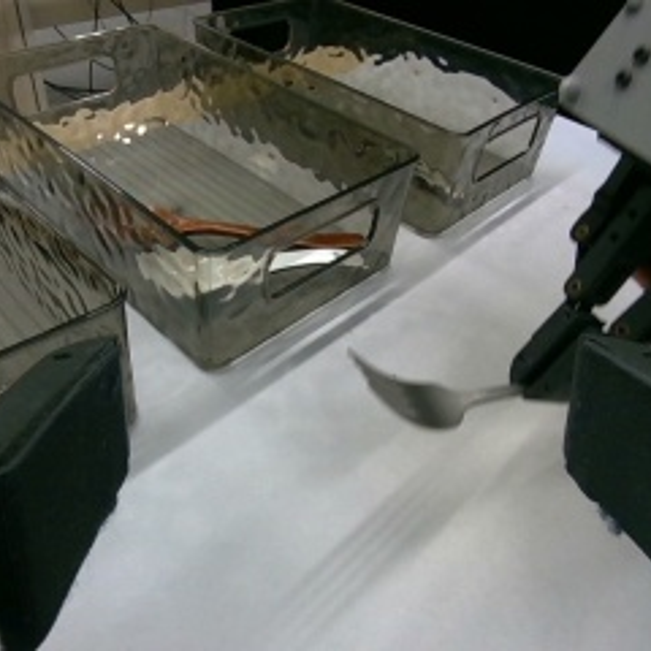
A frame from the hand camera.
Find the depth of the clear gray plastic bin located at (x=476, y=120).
about 497 millimetres
